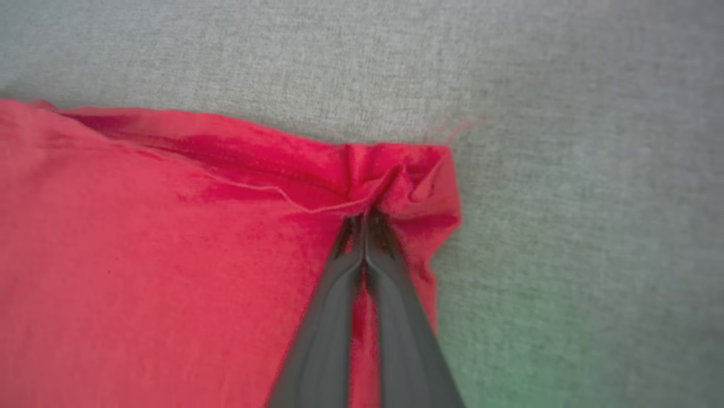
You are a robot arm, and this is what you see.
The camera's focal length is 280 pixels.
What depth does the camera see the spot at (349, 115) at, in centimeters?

That's 11.0 centimeters.

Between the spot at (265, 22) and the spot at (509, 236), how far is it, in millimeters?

130 millimeters

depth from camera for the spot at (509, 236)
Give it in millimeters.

It's roughly 97 millimeters from the lens.

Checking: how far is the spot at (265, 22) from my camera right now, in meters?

Around 0.116 meters.

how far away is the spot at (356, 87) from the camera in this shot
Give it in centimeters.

I'd estimate 11.0 centimeters.

